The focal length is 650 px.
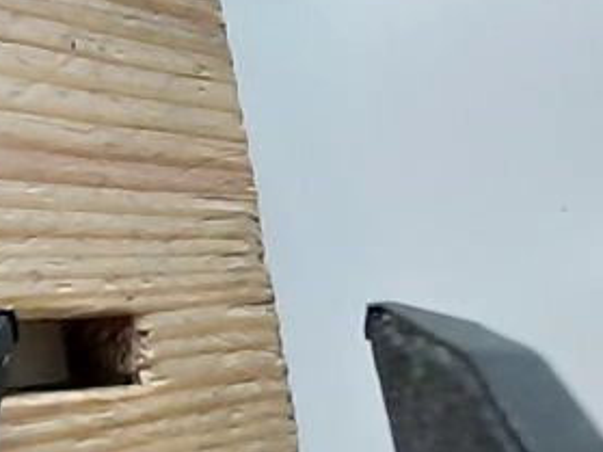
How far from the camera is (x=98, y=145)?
115mm

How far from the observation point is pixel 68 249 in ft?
0.342

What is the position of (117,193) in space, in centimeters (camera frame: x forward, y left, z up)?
(11.4, 3.2, 0.6)

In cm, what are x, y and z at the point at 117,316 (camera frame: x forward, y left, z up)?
(10.8, 3.1, -1.5)

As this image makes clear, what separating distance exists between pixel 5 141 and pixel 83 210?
0.017 metres

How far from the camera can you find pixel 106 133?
4.58 inches

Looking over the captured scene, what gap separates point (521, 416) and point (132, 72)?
0.092 meters

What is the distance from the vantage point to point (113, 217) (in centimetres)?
11.2

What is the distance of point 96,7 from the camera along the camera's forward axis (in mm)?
124

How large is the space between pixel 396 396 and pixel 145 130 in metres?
0.067

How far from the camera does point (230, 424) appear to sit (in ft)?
0.367

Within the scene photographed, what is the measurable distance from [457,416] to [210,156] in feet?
0.245

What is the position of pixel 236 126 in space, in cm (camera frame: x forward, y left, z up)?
(13.6, 1.4, 2.0)

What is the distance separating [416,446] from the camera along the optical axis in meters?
0.085

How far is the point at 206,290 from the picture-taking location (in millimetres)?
119

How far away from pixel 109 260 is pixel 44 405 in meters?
0.027

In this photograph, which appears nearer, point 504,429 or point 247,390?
point 504,429

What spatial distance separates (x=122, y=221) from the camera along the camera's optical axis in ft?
0.368
